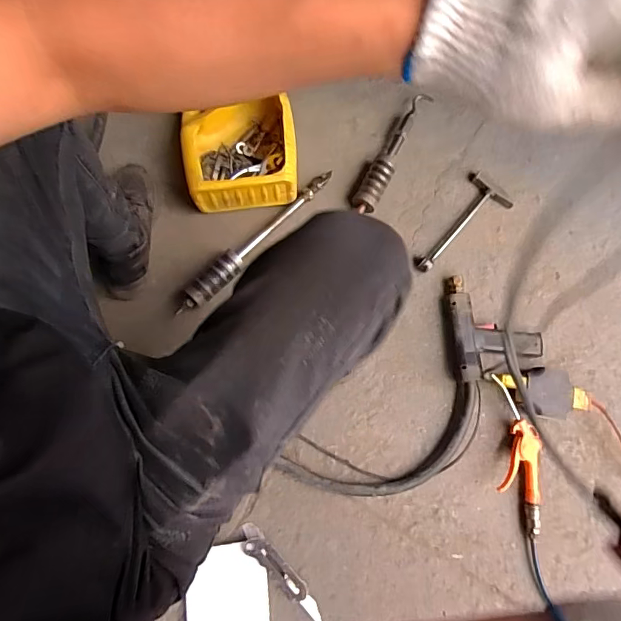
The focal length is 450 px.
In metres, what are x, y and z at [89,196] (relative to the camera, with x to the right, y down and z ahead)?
(-0.295, -0.152, 0.600)

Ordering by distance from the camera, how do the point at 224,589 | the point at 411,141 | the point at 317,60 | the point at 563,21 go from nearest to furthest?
the point at 563,21
the point at 317,60
the point at 224,589
the point at 411,141

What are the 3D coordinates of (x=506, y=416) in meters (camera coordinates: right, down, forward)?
(0.356, 0.193, 0.817)

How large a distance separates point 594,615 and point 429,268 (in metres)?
0.620

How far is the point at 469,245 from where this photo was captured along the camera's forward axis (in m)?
0.896

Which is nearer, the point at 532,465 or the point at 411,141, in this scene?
the point at 532,465

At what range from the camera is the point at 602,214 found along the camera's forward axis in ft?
2.979

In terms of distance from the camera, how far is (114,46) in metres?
0.252

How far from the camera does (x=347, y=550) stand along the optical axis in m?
0.771

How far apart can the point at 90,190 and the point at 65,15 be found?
0.386 m

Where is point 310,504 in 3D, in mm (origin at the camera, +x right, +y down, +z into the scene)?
(1, 340, 788)

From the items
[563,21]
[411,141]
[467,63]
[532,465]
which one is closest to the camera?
[563,21]

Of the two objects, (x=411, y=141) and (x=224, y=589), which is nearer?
(x=224, y=589)

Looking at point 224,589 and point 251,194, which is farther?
point 251,194

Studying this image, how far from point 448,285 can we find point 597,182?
1.275ft

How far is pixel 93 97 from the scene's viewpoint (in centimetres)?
27.6

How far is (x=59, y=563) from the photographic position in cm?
26.7

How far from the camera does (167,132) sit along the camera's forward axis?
894 mm

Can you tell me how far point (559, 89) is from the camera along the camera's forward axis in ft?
0.679

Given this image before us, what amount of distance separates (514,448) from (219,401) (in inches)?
24.13

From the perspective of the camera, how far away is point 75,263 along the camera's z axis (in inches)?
19.83

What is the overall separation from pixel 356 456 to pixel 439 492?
0.514ft

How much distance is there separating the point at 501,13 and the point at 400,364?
26.79 inches
